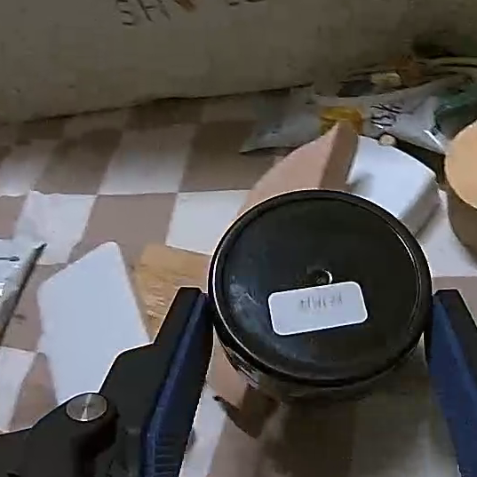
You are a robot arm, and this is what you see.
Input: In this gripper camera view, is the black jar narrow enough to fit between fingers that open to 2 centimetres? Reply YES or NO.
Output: NO
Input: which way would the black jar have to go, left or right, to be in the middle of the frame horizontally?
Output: left
